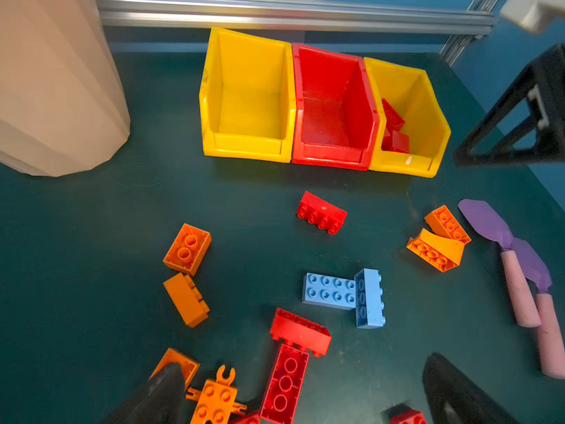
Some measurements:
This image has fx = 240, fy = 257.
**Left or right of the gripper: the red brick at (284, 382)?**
left

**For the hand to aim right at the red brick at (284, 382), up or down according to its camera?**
down

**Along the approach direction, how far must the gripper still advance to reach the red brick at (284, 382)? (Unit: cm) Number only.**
9.4

